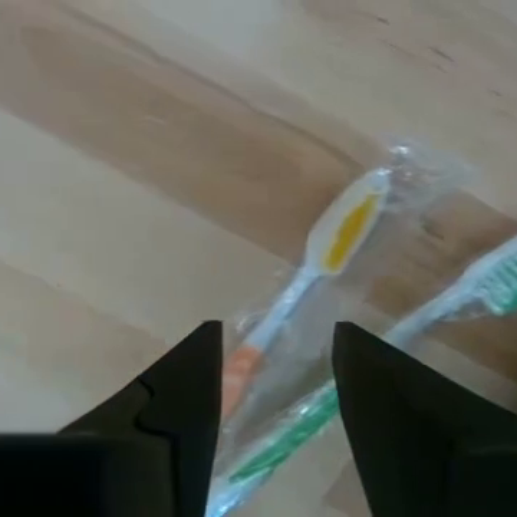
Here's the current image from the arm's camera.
**Up or down relative to the camera picture to get the arm pointing at the yellow-bristled toothbrush located at (338, 236)? Tell me briefly.**
Up, in the image.

**Before grasping the yellow-bristled toothbrush located at (338, 236), does the gripper need to go left? Write 1 for yes and 0 for no.**
0

**Along the gripper's pointing direction, would the yellow-bristled toothbrush located at (338, 236) lie beyond a 3 centimetres advance? Write 1 for yes and 0 for no.**
1

